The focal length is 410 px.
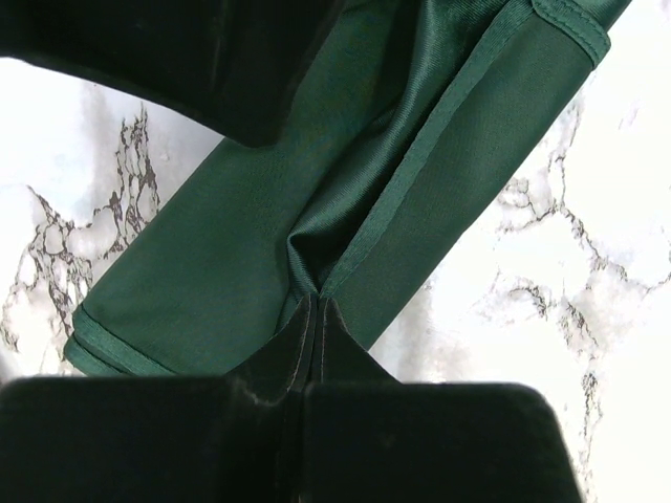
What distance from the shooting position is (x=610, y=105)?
16.2cm

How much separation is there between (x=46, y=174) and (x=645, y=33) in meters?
0.24

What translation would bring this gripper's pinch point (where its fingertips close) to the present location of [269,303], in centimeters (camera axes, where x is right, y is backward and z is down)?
(-2.1, -1.8, 0.0)

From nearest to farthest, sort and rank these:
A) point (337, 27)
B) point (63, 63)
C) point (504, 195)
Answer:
point (63, 63) → point (337, 27) → point (504, 195)

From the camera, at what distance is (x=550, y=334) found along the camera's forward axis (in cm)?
18.1

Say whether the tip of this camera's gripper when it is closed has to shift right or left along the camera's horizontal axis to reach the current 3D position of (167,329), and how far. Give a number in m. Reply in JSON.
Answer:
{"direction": "left", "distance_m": 0.063}

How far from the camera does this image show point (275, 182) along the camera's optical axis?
158 millimetres

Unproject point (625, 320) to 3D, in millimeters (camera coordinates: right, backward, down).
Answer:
(127, -180, 28)

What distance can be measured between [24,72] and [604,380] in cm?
27.7

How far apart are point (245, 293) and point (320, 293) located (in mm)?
35

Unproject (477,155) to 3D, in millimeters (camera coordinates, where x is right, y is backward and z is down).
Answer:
(51, -151, -37)

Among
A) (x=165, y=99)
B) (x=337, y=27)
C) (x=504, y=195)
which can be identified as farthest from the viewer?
(x=504, y=195)

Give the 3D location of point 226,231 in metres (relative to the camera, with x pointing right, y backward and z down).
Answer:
(-0.043, -0.160, -0.010)

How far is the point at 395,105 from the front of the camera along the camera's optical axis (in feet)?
0.49

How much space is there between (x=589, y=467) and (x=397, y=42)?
210 millimetres

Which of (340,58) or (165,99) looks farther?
(340,58)

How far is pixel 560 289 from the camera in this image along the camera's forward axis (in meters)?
0.18

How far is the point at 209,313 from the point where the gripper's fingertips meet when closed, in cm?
5.0

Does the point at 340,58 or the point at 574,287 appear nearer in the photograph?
the point at 340,58

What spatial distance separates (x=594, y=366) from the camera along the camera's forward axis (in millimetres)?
184

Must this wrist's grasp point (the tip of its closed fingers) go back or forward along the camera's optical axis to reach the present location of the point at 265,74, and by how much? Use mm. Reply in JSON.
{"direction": "back", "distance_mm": 42}

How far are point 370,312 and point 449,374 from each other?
0.174ft

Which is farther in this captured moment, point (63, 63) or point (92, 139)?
point (92, 139)

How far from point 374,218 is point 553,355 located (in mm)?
107

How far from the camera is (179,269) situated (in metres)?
0.16

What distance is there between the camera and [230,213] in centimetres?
15.9

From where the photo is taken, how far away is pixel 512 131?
0.495 feet
